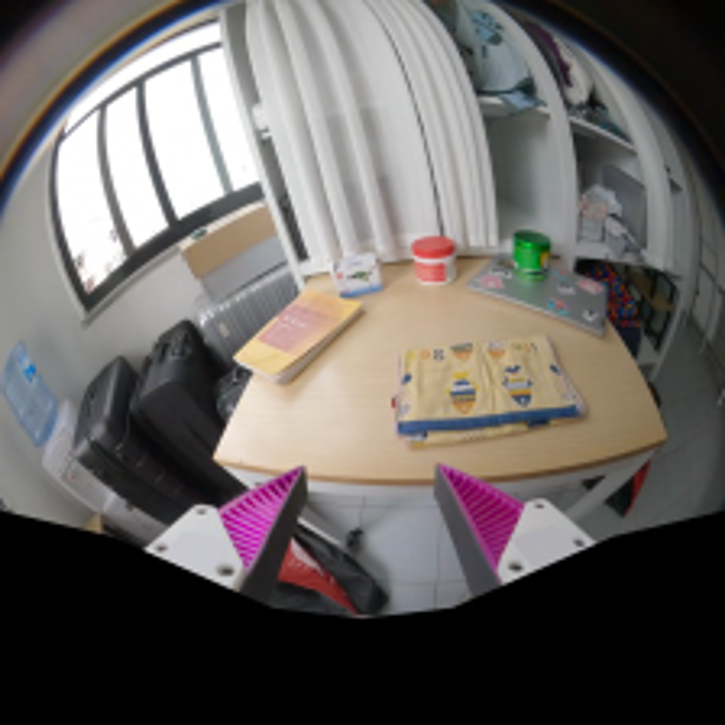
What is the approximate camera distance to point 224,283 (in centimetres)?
86.9

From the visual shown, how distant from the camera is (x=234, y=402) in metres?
0.829

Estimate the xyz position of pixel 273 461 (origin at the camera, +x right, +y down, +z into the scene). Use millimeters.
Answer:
(-123, 136, 358)

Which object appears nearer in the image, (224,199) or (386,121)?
(386,121)

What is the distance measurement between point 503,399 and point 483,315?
0.680ft

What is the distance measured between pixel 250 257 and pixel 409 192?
1.940 feet

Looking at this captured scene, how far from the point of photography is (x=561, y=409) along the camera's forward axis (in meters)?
0.296

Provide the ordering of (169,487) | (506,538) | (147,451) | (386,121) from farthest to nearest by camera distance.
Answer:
1. (169,487)
2. (147,451)
3. (386,121)
4. (506,538)

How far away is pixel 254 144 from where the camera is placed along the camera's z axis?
50.8 centimetres

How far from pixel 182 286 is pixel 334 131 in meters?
0.882

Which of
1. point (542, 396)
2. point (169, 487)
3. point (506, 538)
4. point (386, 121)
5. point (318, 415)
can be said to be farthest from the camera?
point (169, 487)

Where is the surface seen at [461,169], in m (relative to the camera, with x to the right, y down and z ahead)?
(0.216, -0.422, 0.488)

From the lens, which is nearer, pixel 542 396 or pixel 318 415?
pixel 542 396

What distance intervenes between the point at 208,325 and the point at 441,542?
3.585 feet

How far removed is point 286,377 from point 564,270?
2.152 ft

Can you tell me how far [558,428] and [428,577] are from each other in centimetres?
75.5

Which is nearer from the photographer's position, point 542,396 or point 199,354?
point 542,396

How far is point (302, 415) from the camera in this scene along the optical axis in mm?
409

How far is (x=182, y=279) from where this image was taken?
969 millimetres

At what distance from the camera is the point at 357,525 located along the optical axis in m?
0.913

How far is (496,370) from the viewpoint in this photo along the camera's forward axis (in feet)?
1.242

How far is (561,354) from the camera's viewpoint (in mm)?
377

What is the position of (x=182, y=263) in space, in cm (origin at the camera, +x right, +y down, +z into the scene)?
(-74.3, -40.4, 94.2)
